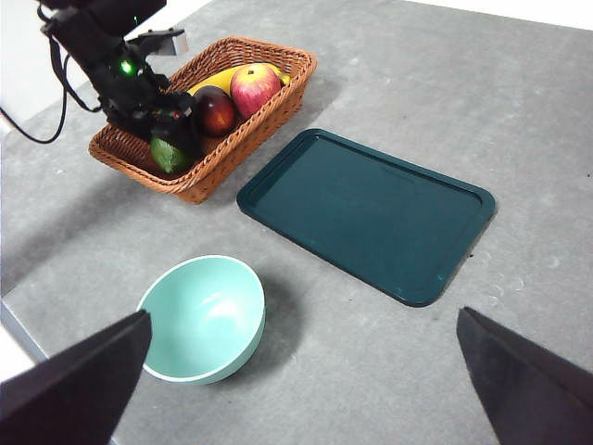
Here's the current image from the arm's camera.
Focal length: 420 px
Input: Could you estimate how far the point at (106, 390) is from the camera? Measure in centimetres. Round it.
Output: 10 cm
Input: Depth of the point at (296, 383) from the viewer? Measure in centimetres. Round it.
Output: 37 cm
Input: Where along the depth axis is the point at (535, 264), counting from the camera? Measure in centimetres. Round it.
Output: 40 cm
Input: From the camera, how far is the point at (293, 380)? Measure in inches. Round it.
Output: 15 in
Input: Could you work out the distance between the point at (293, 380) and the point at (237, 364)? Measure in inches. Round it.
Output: 2 in
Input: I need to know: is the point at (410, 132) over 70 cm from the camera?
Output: Nope
